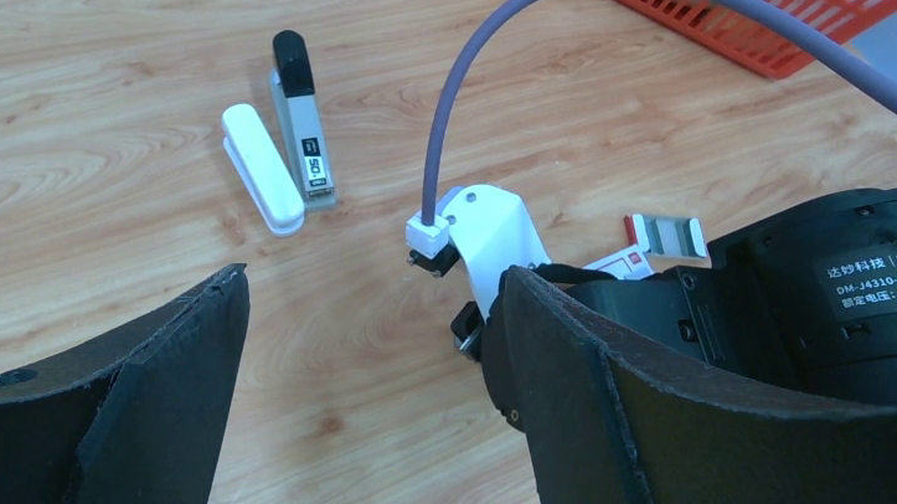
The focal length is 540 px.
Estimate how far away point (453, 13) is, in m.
0.579
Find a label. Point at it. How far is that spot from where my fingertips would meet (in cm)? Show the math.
Where the fingertips would meet: pixel (375, 274), depth: about 14.9 cm
Label: pixel (859, 273), depth: about 16.2 cm
Forward = object depth - fingertip depth = 16.2 - 14.9 = 1.3 cm
Right of the fingertips: about 14.8 cm
Down from the fingertips: about 0.2 cm
Total distance = sqrt(forward^2 + right^2 + down^2) = sqrt(1.3^2 + 14.8^2 + 0.2^2) = 14.9 cm
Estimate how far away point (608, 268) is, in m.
0.457
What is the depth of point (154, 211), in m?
0.428
